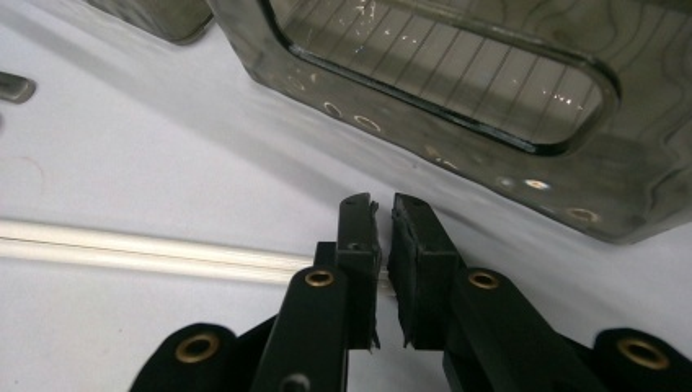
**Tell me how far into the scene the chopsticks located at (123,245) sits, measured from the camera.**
approximately 12.5cm

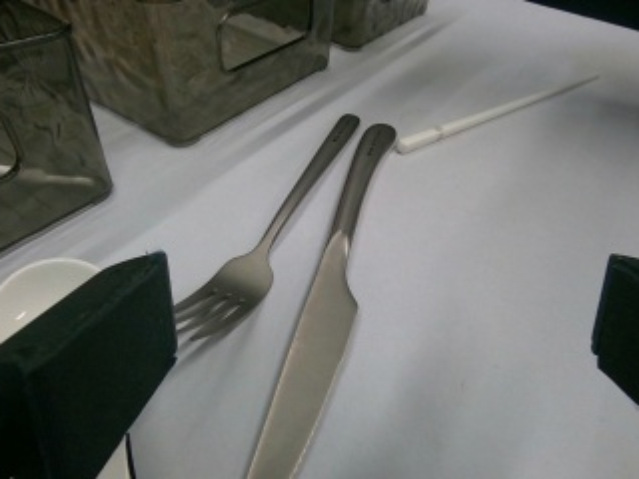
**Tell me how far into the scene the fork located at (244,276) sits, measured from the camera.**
approximately 18.5cm

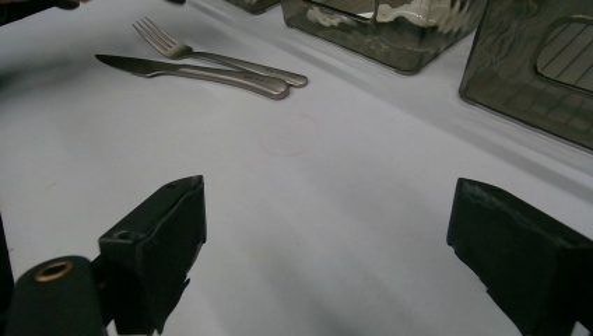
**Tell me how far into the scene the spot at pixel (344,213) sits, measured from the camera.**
approximately 15.5cm

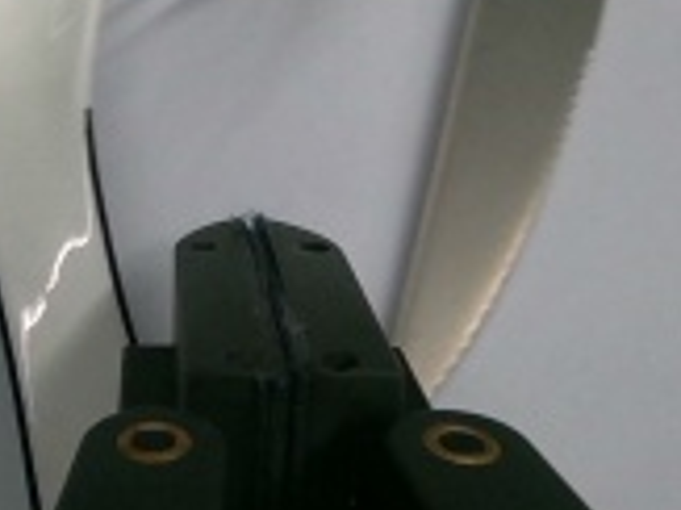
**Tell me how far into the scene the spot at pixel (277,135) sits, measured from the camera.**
approximately 13.2cm

